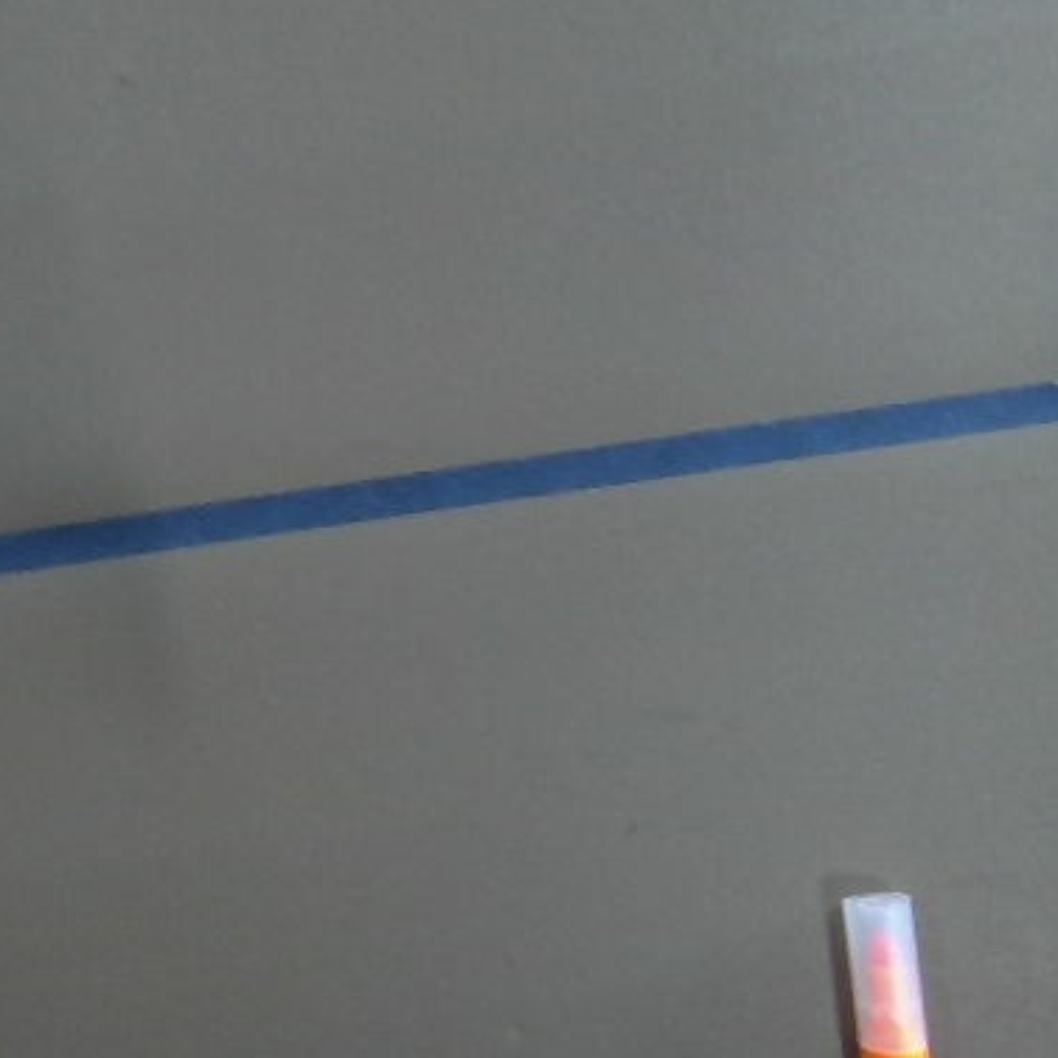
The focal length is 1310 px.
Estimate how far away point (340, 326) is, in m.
0.318
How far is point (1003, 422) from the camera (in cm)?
32.0
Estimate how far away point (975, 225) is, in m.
0.319
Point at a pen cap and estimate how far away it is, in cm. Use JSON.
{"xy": [876, 921], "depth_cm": 32.0}
